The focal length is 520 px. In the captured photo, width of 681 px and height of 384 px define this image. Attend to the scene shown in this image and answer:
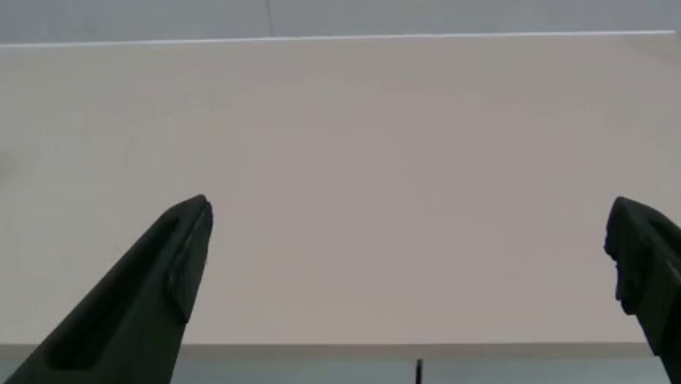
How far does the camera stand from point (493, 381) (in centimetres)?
37.7

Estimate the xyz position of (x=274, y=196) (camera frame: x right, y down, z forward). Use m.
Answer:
(-0.057, 0.004, 0.463)

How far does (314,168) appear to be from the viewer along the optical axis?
491 millimetres

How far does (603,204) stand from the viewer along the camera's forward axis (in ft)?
1.426

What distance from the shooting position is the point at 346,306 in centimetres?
36.7

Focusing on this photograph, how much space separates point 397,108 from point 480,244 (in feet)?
0.706

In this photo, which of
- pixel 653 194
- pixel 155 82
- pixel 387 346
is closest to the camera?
pixel 387 346

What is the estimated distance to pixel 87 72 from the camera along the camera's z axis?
0.670m

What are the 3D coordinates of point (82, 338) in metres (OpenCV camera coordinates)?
(-0.040, 0.023, 0.083)

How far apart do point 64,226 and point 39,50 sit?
40.0 cm

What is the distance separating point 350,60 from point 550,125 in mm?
261

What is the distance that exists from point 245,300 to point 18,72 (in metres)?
0.501

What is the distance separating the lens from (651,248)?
101 mm

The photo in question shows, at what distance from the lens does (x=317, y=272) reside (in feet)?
1.286

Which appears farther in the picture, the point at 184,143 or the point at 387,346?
the point at 184,143

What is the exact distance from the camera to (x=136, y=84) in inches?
25.19

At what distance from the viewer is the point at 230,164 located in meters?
0.502

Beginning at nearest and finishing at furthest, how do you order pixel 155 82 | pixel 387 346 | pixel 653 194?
pixel 387 346 → pixel 653 194 → pixel 155 82

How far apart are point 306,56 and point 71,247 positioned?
0.367 meters

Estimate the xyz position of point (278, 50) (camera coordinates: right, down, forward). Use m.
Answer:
(-0.078, -0.181, 0.693)

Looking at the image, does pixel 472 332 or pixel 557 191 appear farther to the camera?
pixel 557 191

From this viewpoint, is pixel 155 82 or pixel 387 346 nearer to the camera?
pixel 387 346

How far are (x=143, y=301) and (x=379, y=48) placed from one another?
63.6 centimetres
